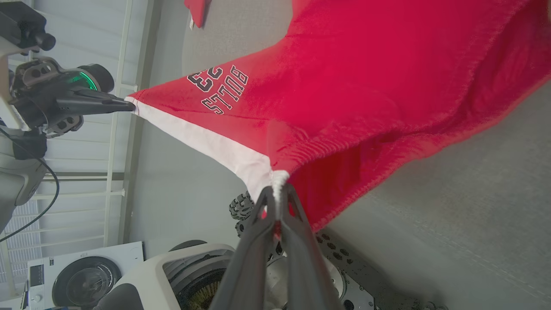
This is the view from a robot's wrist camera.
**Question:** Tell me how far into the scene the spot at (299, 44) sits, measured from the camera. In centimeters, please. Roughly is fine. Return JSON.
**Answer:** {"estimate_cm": 22}

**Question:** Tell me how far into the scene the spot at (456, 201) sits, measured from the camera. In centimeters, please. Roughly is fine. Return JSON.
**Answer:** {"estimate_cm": 15}

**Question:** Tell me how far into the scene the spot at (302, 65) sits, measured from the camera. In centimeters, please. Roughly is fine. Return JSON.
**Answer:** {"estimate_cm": 22}

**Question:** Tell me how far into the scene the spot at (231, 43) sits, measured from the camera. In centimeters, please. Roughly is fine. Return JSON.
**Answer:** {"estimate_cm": 36}

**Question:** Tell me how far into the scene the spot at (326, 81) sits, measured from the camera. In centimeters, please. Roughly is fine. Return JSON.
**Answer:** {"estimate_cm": 20}

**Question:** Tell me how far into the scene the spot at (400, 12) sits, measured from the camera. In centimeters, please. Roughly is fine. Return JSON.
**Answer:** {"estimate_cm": 16}

